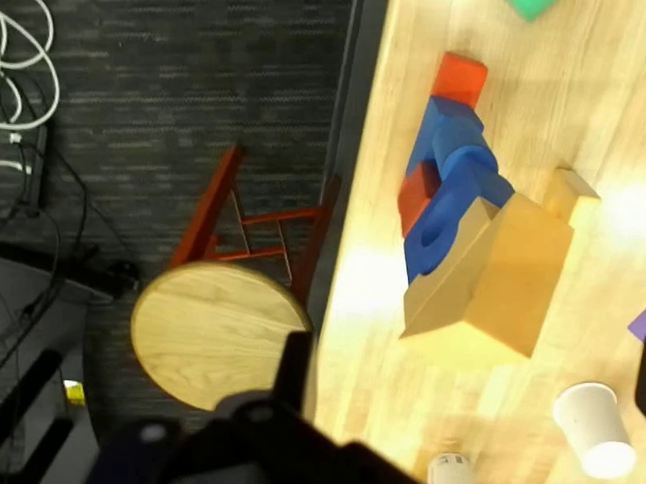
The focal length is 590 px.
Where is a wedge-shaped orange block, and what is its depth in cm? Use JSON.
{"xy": [462, 73], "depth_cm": 50.5}
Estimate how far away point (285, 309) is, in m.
1.039
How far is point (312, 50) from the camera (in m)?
1.427
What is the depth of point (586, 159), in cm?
58.3
